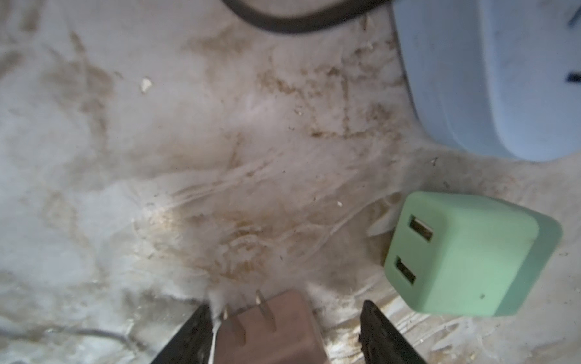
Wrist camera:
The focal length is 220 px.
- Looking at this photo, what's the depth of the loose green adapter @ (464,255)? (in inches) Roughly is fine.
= 3
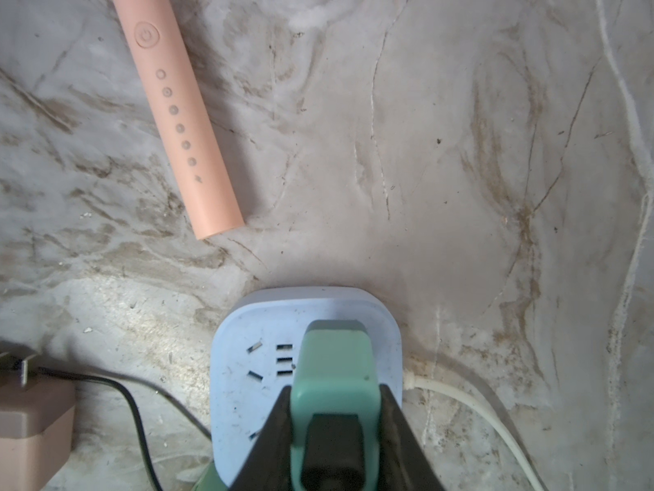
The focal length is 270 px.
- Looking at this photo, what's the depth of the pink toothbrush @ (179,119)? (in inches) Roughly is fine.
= 5
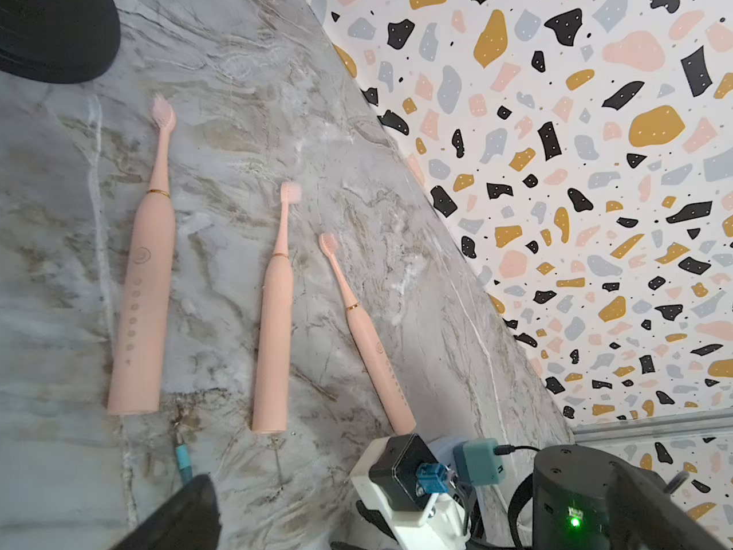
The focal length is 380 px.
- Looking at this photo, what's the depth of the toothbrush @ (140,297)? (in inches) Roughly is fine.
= 10
